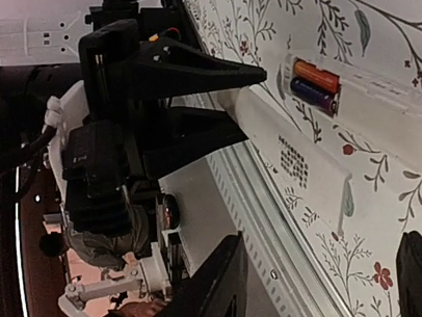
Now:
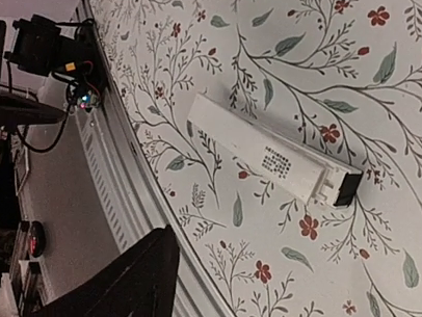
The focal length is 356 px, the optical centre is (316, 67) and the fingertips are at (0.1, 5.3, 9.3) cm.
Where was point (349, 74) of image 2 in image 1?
out of view
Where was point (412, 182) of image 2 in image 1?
out of view
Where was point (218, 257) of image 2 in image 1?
[331, 250]
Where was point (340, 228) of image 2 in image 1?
out of view
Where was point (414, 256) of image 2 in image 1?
out of view
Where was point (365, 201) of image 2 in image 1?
out of view
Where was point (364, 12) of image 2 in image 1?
out of view
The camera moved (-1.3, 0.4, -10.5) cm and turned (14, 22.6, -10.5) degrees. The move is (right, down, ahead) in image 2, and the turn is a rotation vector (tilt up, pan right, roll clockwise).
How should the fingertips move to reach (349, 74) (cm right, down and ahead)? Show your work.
Same point in image 1: out of view, so can't triangulate
Estimated depth ≈ 26.7 cm
Right of the camera = (x - centre x) * depth / focal length = (349 - 316) * 26.7 / 356 = 2.5 cm
Down from the camera = (y - centre y) * depth / focal length = (74 - 67) * 26.7 / 356 = 0.5 cm
Offset = (right, down, depth) - fingertips = (2.5, 0.5, 26.7) - (0.1, 5.3, 9.3) = (2.4, -4.8, 17.4) cm
Would closing now pinch that exact spot? no
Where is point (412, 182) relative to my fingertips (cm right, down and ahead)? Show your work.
Same point in image 1: out of view, so can't triangulate
Estimated depth ≈ 22.1 cm
Right of the camera ≈ 6.3 cm
Down from the camera ≈ 7.6 cm
Offset = (right, down, depth) - fingertips = (6.3, 7.6, 22.1) - (0.1, 5.3, 9.3) = (6.2, 2.3, 12.8) cm
Would closing now pinch that exact spot? no
